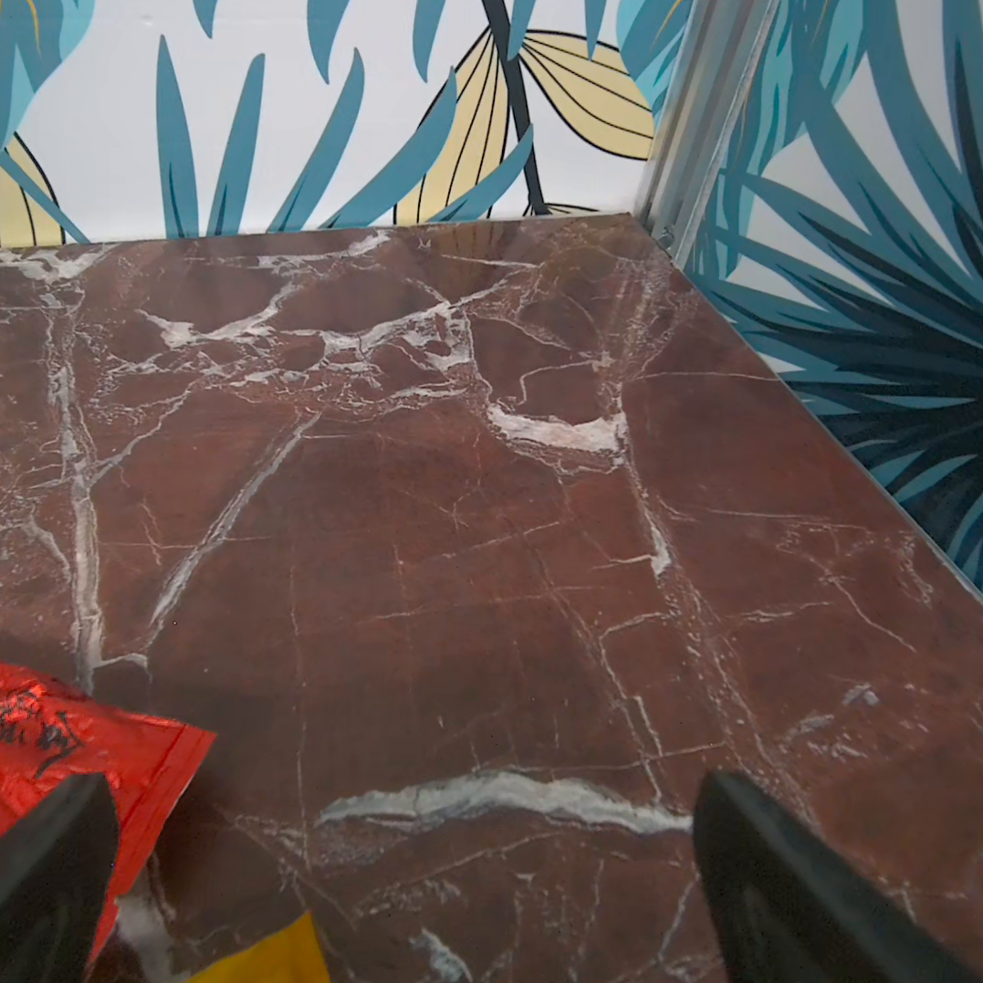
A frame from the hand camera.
[request] to get to the yellow sachet at x=274, y=976, which way does the gripper go and how far on each axis
Use cm. Number only. Use signs: + is right and down and forward.
[reply] [-2.8, +6.8, +1.0]
